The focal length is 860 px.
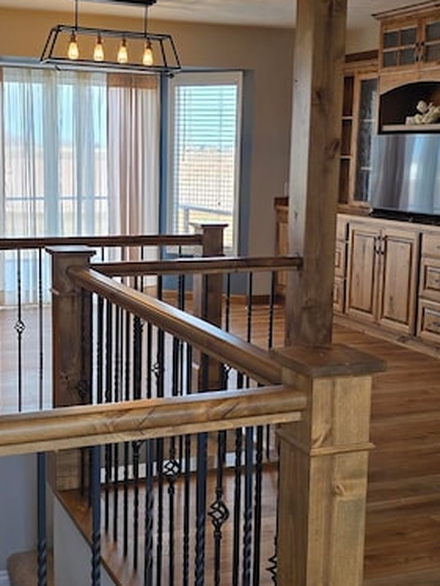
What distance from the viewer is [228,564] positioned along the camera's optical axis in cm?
303

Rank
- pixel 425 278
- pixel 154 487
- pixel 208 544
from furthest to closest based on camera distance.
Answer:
pixel 425 278 > pixel 154 487 > pixel 208 544

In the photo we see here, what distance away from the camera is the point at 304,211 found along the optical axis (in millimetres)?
4113

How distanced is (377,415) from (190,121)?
413cm

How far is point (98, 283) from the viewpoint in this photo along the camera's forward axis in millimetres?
3046

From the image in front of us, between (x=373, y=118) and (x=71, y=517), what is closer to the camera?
(x=71, y=517)

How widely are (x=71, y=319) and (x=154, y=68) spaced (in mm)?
4515

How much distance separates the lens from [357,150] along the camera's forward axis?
7612 mm

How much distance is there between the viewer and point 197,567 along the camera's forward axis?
185 cm

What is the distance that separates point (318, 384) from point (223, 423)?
0.20 metres

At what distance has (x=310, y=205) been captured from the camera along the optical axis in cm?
409

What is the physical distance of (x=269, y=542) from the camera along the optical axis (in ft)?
10.6

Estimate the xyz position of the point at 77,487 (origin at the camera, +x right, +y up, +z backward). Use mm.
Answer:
(-598, -817, -3593)

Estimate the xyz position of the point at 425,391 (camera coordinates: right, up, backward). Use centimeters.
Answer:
(123, -60, -526)

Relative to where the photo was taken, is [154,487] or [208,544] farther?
[154,487]

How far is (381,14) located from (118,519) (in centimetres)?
486

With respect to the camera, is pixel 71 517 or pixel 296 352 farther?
pixel 71 517

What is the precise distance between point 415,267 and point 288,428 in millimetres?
4730

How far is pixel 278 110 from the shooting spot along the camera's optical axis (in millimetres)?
8085

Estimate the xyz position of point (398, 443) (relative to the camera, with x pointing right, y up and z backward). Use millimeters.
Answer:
(880, -747, -4314)

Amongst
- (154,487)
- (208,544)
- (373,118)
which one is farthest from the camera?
(373,118)

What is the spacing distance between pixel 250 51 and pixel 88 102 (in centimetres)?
155

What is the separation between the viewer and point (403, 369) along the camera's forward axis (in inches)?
228
